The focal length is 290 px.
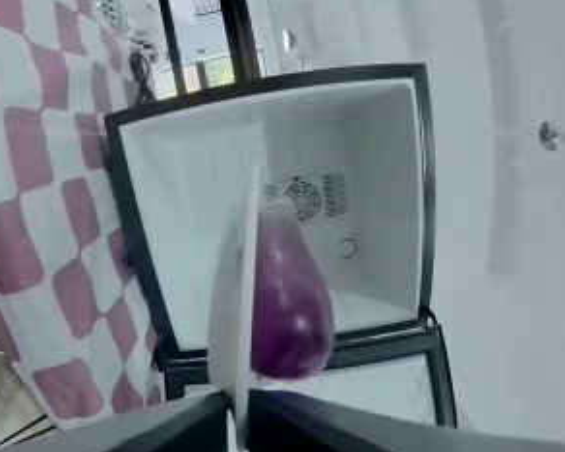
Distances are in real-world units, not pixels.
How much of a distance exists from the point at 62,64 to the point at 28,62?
0.254 feet

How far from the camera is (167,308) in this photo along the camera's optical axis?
0.449 metres

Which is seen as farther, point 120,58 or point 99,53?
point 120,58

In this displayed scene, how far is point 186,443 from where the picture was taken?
2.71 inches

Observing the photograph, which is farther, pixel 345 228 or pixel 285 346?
pixel 345 228

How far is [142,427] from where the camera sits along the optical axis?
6.6 cm

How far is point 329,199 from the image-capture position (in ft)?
2.163

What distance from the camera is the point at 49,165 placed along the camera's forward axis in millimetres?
267

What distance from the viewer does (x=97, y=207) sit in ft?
1.186

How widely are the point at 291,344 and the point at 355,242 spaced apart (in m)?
0.575

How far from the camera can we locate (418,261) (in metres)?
0.476

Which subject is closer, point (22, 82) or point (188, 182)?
point (22, 82)

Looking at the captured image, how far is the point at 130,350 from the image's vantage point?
1.226ft

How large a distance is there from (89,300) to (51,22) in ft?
1.265

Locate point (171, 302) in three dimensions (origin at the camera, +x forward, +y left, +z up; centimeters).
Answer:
(45.8, 18.7, -13.0)

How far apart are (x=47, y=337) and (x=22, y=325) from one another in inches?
1.16

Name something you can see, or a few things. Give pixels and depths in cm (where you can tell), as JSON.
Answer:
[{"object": "plate", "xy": [231, 284]}, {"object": "eggplant", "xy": [289, 310], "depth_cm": 14.0}]

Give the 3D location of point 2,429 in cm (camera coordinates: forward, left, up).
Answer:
(58.1, 95.0, -70.9)
